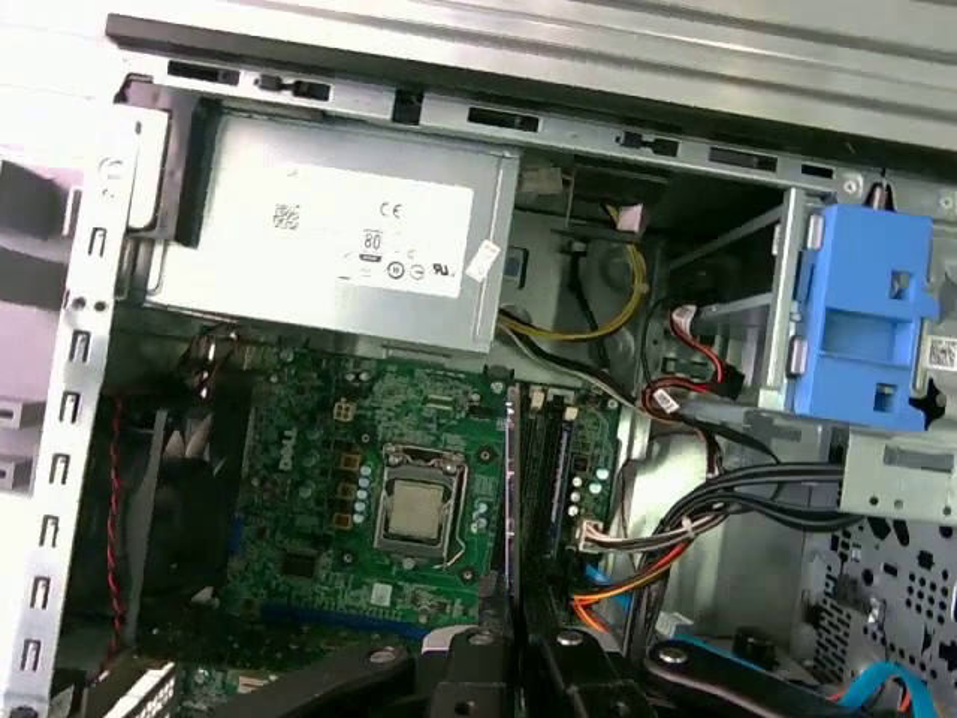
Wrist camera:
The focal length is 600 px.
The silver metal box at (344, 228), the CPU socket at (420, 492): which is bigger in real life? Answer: The silver metal box
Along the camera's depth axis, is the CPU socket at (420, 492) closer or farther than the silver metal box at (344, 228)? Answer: Farther
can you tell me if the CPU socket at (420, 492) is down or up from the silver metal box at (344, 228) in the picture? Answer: Down
